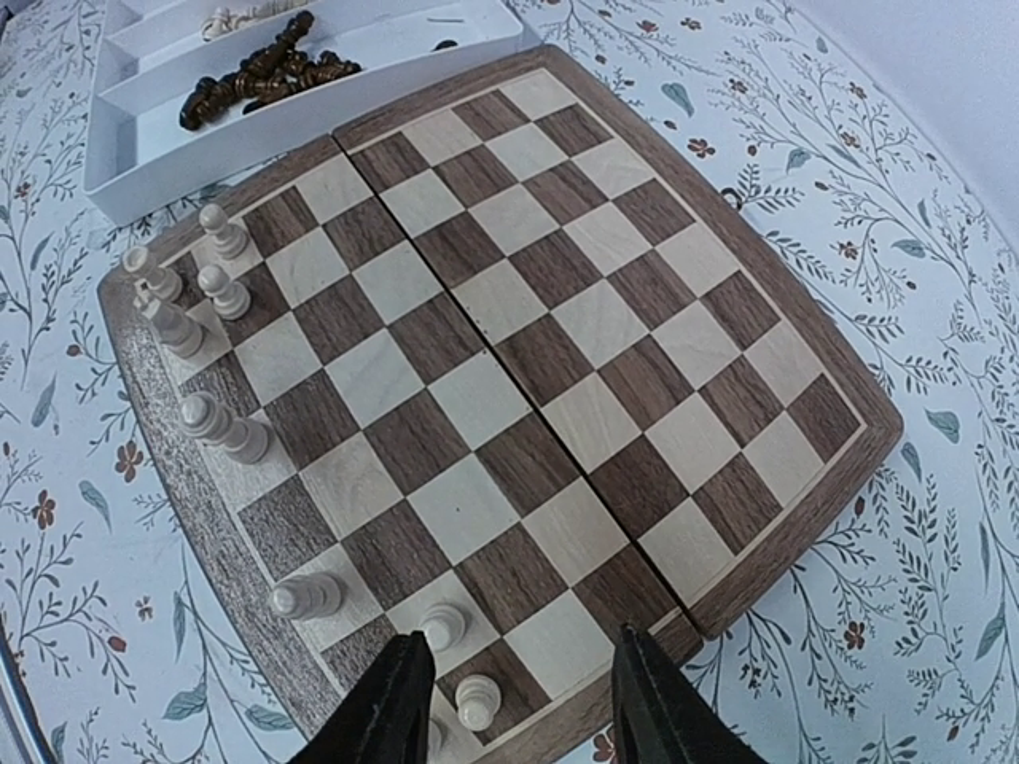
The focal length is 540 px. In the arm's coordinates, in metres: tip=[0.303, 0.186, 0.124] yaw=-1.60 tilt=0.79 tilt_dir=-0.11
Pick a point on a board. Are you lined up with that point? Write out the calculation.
Board: pixel (561, 406)
Where the gripper would land if lowered vertically: (500, 614)
Gap right in the picture ≈ 0.025 m
Gap up in the picture ≈ 0.077 m
Picture right, in the arm's axes = (cos(yaw), sin(yaw)) = (cos(-1.60), sin(-1.60)) = (-0.029, -1.000)
Picture up, in the arm's axes = (-sin(yaw), cos(yaw)) = (1.000, -0.029)
Move = gap right * picture right + gap up * picture up = 0.025 * (-0.029, -1.000) + 0.077 * (1.000, -0.029) = (0.076, -0.027) m
Goal = tip + move = (0.303, 0.186) + (0.076, -0.027) = (0.379, 0.159) m
Distance to move = sqrt(0.076^2 + (-0.027)^2) = 0.081 m
Lined up (within 0.02 m)? 0.081 >= 0.02, so no
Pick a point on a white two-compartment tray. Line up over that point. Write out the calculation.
White two-compartment tray: pixel (144, 183)
Where the gripper would land if lowered vertically: (500, 614)
Gap right in the picture ≈ -0.188 m
Gap up in the picture ≈ 0.200 m
Picture right, in the arm's axes = (cos(yaw), sin(yaw)) = (cos(-1.60), sin(-1.60)) = (-0.029, -1.000)
Picture up, in the arm's axes = (-sin(yaw), cos(yaw)) = (1.000, -0.029)
Move = gap right * picture right + gap up * picture up = -0.188 * (-0.029, -1.000) + 0.200 * (1.000, -0.029) = (0.205, 0.182) m
Goal = tip + move = (0.303, 0.186) + (0.205, 0.182) = (0.508, 0.368) m
Distance to move = sqrt(0.205^2 + 0.182^2) = 0.274 m
Already lined up (within 0.02 m)? 0.274 >= 0.02, so no
